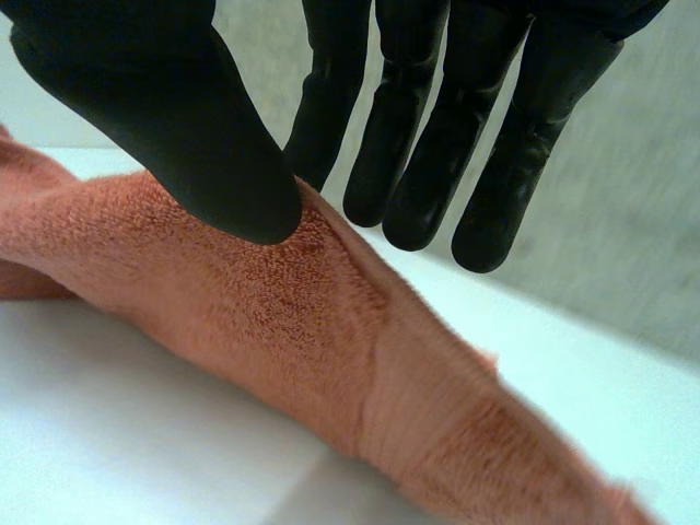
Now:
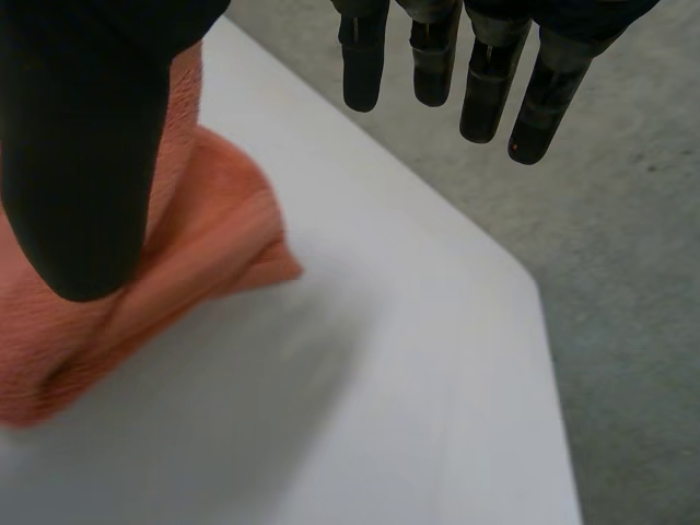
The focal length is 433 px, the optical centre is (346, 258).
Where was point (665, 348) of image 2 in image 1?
out of view
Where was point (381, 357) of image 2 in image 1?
out of view
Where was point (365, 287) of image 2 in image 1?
out of view
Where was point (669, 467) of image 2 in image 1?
out of view
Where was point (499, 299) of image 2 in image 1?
out of view
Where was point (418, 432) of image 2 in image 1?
out of view
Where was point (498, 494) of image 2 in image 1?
out of view
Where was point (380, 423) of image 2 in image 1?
out of view
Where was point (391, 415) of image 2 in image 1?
out of view
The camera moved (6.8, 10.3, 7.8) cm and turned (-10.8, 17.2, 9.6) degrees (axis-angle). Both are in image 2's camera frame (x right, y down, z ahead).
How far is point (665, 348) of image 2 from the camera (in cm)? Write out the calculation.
Match in image 1: out of view, so can't triangulate
Depth ≈ 65.5 cm
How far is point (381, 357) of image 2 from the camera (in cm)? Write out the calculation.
Match in image 1: out of view, so can't triangulate
Depth ≈ 28.9 cm
